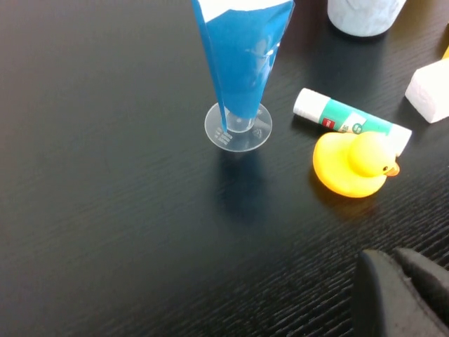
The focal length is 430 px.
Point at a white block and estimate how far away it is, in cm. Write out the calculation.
Position in the image: (428, 90)
Endpoints: (427, 66), (427, 120)
Apparent size = 120 − 66 = 54 px
True size ≈ 4.0 cm
Depth = focal length × true size / apparent size = 430 × 4.0 / 54 = 31.9 cm
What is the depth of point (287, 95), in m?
0.344
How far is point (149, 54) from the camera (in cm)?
37.3
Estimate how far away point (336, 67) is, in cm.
36.0
